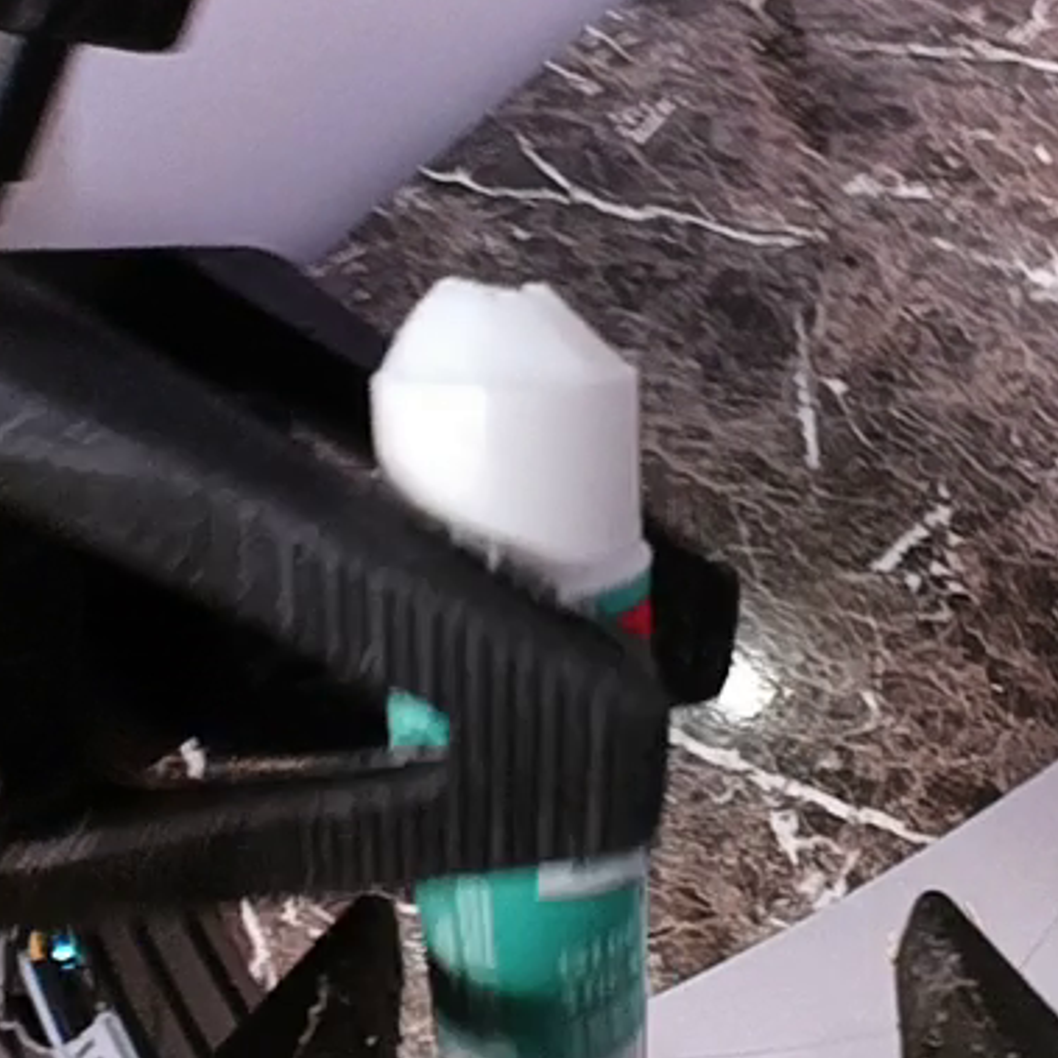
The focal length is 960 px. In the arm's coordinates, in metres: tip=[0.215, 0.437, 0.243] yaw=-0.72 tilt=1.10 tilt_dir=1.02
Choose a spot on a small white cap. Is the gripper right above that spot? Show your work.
Small white cap: pixel (509, 434)
Spot straight below the gripper: (649, 942)
Error right in the picture ~ 0.006 m, after correcting for the viewing angle (in raw pixels, the point is left of the landing spot)
Error up in the picture ~ 0.028 m
Picture right, in the arm's axes = (cos(yaw), sin(yaw)) = (cos(-0.72), sin(-0.72)) = (0.752, -0.659)
Picture up, in the arm's axes = (-sin(yaw), cos(yaw)) = (0.659, 0.752)
Move = error right * picture right + error up * picture up = 0.006 * (0.752, -0.659) + 0.028 * (0.659, 0.752) = (0.023, 0.017) m
New position = tip + move = (0.215, 0.437) + (0.023, 0.017) = (0.238, 0.454) m
Length of the move = sqrt(0.023**2 + 0.017**2) = 0.029 m
Lined up (within 0.02 m)? 0.029 >= 0.02, so no
